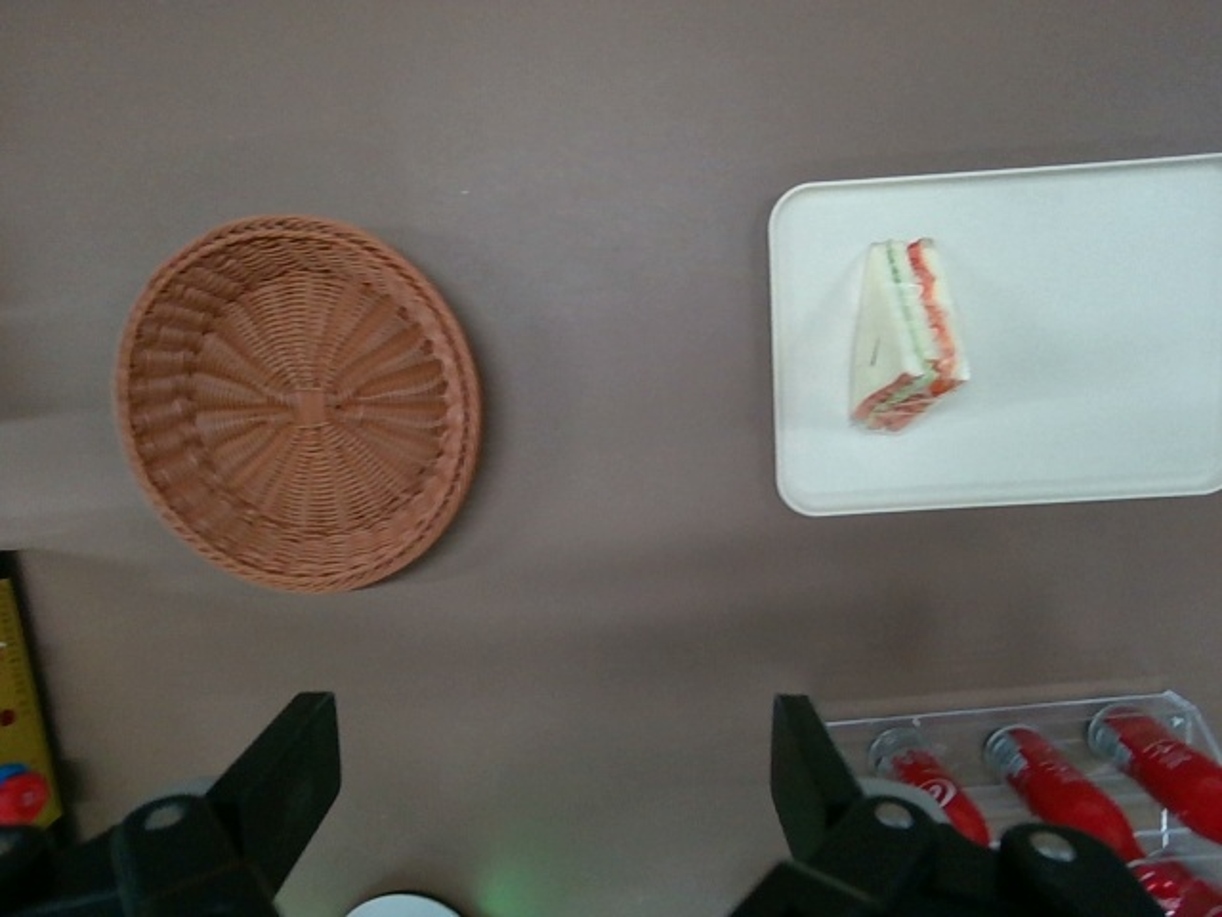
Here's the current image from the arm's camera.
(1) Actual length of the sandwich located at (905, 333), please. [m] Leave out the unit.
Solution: 0.140
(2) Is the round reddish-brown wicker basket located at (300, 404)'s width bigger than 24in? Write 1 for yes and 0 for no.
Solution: 0
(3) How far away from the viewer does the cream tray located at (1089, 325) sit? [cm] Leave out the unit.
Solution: 58.8
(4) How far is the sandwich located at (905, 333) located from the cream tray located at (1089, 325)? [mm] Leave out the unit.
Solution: 189
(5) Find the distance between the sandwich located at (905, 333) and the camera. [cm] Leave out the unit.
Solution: 51.8
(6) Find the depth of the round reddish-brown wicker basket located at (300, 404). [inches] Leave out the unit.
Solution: 24.1
